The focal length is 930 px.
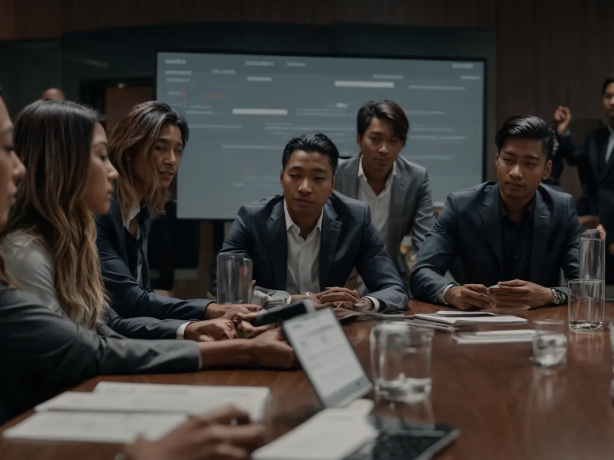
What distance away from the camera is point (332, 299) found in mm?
2752

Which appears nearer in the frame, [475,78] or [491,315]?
[491,315]

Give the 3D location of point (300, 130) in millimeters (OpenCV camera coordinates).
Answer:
(-41, -635, 5946)

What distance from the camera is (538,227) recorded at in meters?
3.46

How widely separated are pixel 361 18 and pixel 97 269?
15.3 ft

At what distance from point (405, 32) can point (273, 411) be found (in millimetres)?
5406

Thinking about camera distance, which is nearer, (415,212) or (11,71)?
(415,212)

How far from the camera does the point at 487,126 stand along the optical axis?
6095 millimetres

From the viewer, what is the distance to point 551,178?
586 cm

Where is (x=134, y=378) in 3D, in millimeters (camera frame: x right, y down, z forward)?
(-330, 286, 1818)

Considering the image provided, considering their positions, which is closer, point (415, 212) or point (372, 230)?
point (372, 230)

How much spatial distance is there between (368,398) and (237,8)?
526cm

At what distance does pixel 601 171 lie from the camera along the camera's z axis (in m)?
5.99

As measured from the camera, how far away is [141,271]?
9.97 ft

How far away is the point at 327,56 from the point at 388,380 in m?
4.55

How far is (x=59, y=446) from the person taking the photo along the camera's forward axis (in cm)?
133

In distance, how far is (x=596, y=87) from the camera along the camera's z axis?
693 centimetres

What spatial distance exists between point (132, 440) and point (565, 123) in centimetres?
555

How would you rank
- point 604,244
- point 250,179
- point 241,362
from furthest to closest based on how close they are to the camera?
point 250,179, point 604,244, point 241,362

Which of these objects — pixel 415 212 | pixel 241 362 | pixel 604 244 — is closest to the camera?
pixel 241 362

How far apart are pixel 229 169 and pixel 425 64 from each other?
144 cm

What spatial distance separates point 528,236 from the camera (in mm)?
3495

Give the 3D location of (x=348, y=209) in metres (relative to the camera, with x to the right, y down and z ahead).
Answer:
(0.16, -0.08, 3.50)
